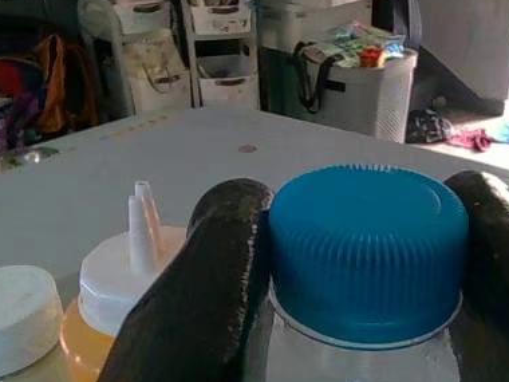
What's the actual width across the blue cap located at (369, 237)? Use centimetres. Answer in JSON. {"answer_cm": 2.8}
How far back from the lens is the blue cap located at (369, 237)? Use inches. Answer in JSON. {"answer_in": 2.9}
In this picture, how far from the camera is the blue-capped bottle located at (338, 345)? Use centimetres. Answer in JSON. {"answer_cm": 7.6}
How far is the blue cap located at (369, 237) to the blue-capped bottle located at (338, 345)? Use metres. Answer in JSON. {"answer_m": 0.016}
